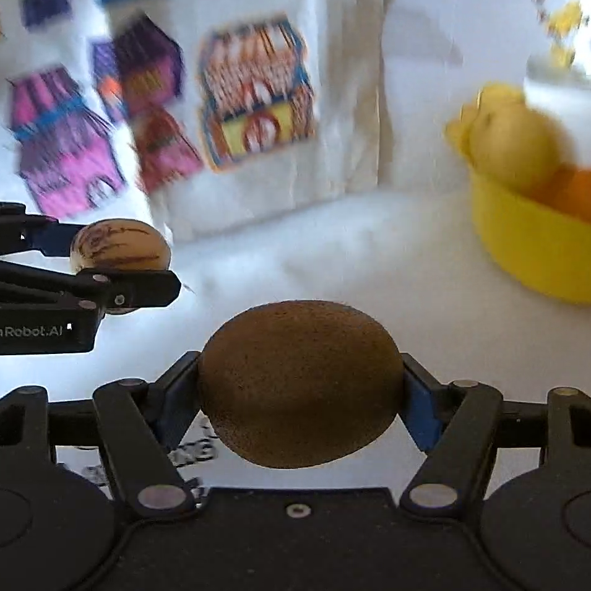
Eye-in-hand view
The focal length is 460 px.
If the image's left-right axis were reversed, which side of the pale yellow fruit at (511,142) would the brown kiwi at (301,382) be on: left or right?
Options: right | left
right
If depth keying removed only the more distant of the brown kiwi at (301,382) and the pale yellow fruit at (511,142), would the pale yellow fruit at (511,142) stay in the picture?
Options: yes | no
no
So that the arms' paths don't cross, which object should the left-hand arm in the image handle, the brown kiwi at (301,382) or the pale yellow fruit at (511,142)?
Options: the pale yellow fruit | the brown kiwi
the brown kiwi
